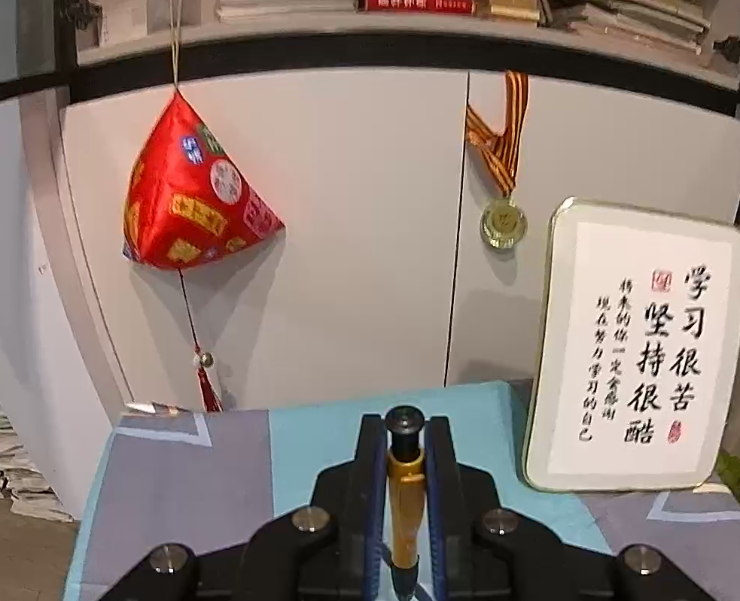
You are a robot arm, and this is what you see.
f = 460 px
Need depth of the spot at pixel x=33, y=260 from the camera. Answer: ~481 millimetres.
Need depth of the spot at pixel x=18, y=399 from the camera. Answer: ~583 millimetres.
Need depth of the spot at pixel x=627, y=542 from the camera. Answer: ~289 millimetres.
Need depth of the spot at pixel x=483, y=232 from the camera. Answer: ~606 millimetres.
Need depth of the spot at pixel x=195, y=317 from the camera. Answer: ~622 millimetres.
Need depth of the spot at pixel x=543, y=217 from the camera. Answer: ~602 millimetres.
